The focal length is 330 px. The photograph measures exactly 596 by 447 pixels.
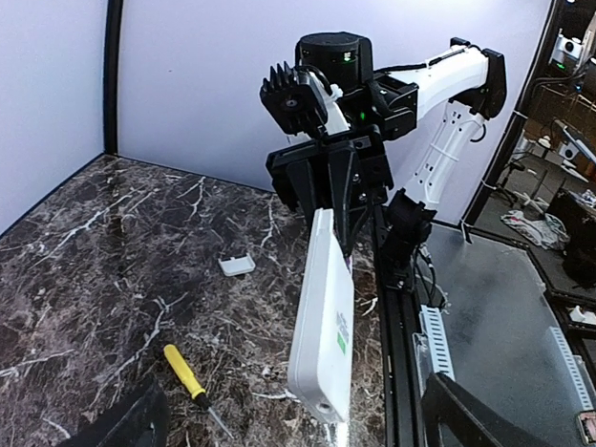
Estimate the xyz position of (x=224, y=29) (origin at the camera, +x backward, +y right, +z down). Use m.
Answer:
(-0.638, -0.162, -0.439)

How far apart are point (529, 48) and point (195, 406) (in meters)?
0.94

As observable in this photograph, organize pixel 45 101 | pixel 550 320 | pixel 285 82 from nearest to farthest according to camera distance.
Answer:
pixel 285 82 → pixel 45 101 → pixel 550 320

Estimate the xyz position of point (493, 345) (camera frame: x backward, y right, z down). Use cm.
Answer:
(-51.2, 36.8, 22.7)

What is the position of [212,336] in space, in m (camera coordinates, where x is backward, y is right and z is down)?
(-0.425, -0.118, 0.157)

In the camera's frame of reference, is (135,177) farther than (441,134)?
Yes

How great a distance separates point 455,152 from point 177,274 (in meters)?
0.50

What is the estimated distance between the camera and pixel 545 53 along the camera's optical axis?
54.4 centimetres

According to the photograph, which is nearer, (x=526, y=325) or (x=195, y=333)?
(x=195, y=333)

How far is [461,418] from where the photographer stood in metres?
0.07

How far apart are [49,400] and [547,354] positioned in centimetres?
85.6

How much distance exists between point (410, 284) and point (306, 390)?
0.52 m

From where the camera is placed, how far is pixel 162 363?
0.37 m

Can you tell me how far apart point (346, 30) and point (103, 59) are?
600 mm

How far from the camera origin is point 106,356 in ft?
1.15

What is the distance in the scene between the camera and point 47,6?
15.94 inches

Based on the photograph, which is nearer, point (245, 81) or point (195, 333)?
point (195, 333)

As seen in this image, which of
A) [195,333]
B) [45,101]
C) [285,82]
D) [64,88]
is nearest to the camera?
[285,82]

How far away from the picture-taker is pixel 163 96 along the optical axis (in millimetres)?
741

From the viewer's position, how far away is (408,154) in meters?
0.78

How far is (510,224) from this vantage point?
9.313ft

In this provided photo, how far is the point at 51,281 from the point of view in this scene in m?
0.41

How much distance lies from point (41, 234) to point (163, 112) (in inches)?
17.36
